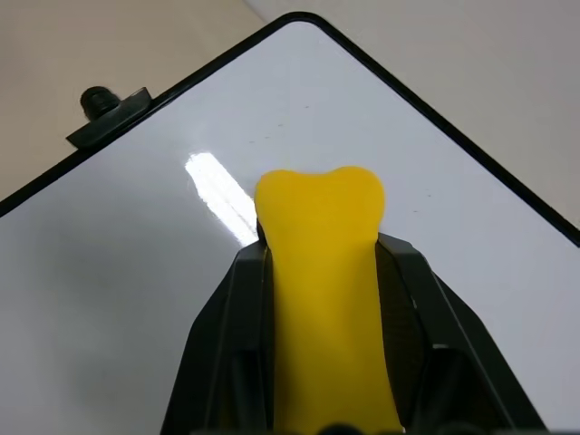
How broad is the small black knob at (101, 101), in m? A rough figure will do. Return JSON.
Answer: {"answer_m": 0.01}
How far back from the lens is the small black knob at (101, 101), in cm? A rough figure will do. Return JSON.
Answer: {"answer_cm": 12}
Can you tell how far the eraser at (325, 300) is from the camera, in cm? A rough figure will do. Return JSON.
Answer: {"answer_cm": 9}
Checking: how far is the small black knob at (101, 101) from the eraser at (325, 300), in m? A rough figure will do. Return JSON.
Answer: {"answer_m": 0.10}
